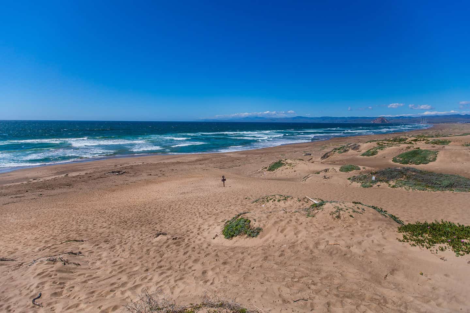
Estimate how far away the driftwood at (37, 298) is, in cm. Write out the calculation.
Edges: (41, 292), (41, 307)
Physical size: about 29.7 cm
Size in pixels = 307 - 292 = 15 px
Focal length: about 220 px
Depth = focal length * physical size / size in pixels = 220 * 29.7 / 15 = 435.6 cm
